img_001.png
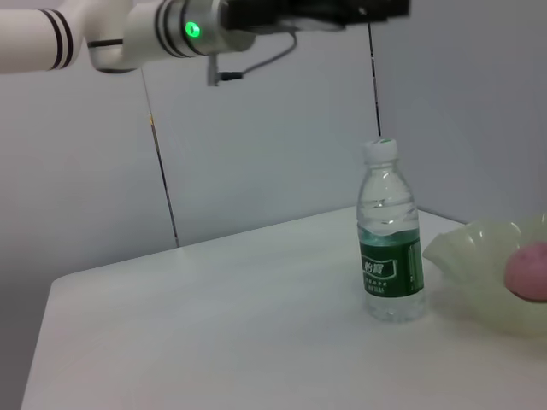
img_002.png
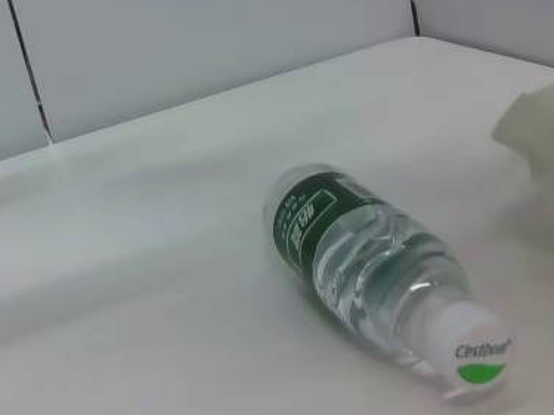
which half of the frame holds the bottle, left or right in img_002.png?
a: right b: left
a

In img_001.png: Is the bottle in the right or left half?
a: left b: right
b

